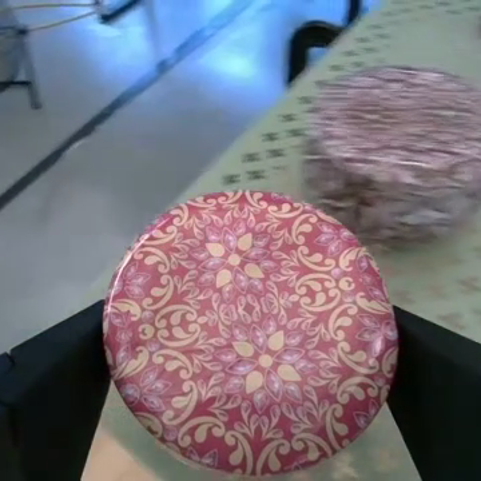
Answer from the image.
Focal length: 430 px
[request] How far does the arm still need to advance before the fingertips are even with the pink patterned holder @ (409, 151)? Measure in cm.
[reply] 3.0 cm
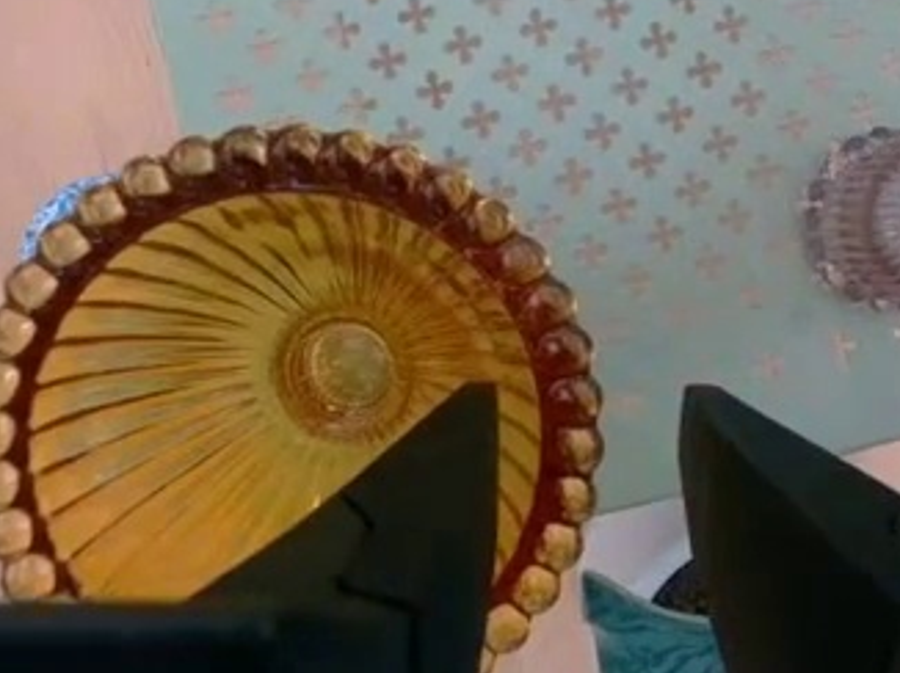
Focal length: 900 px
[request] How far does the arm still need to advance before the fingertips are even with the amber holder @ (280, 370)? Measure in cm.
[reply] 1.6 cm
